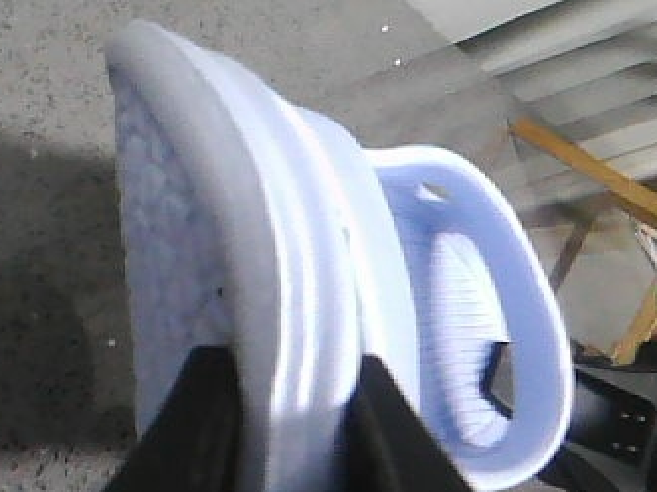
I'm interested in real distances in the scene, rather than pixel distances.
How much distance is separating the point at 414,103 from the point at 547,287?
41.9cm

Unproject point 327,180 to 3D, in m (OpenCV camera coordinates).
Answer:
(0.000, -0.008, 0.122)

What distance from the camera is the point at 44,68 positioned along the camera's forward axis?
339 millimetres

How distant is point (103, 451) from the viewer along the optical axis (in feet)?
1.040

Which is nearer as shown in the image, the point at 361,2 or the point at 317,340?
the point at 317,340

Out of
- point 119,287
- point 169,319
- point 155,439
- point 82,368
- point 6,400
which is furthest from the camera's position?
point 119,287

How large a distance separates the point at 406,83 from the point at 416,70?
38 millimetres

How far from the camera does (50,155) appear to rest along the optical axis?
12.98 inches

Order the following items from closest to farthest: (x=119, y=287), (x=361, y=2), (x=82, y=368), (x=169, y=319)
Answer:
(x=169, y=319) < (x=82, y=368) < (x=119, y=287) < (x=361, y=2)

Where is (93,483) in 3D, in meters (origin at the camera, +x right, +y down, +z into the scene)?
(-0.073, 0.073, 0.308)

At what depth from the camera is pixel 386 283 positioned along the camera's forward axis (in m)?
0.180

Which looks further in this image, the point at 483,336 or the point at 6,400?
the point at 483,336

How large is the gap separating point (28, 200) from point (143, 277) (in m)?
0.182

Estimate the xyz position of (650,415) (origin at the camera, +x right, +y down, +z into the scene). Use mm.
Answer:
(125, 65, 398)

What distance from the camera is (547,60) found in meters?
1.014

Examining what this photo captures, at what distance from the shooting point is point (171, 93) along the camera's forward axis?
0.125 metres

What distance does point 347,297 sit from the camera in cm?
11.1

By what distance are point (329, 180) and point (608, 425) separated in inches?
12.24

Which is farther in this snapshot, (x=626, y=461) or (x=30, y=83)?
(x=626, y=461)

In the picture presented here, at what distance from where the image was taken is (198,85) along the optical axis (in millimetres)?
124

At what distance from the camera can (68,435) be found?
11.96 inches

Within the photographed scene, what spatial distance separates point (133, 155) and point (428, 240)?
217mm
